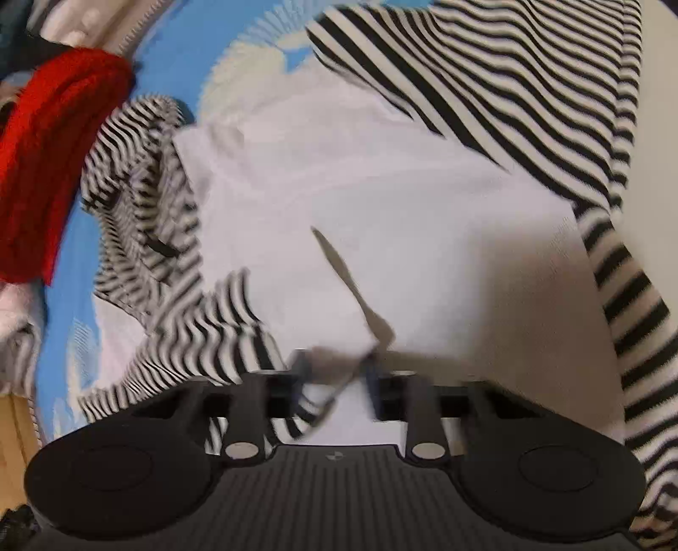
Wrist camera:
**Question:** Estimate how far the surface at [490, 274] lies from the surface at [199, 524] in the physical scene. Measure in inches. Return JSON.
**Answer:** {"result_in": 5.3}

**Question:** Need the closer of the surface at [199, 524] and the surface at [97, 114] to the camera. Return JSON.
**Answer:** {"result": "surface at [199, 524]"}

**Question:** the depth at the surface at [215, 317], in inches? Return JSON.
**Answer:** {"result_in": 7.8}

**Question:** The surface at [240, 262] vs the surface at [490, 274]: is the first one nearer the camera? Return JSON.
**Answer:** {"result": false}

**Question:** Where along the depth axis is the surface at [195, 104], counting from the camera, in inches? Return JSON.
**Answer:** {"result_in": 11.5}

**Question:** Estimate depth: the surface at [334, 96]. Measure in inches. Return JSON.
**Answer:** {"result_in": 7.3}

